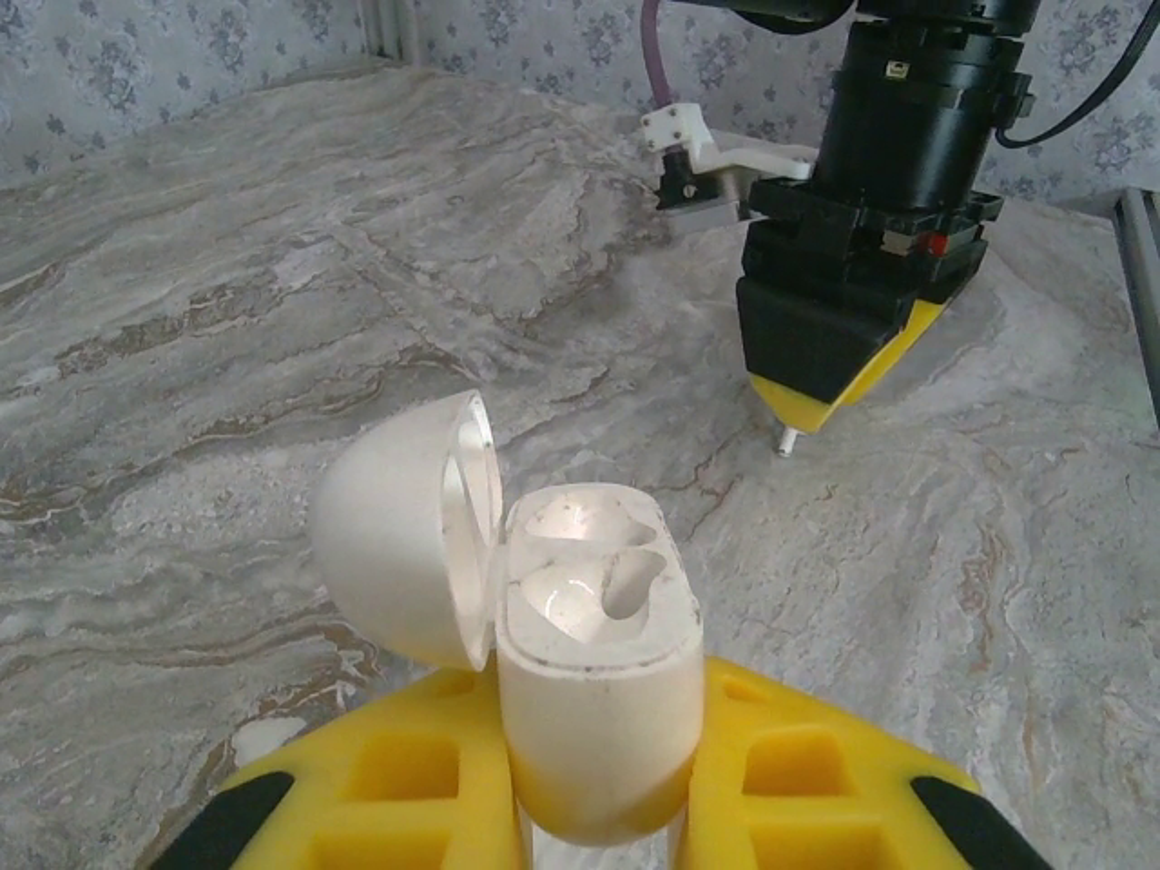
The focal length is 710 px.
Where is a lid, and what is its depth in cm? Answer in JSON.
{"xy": [408, 506], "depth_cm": 6.8}
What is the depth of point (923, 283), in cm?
24.9
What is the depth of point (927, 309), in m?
0.296
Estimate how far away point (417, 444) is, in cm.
7.3
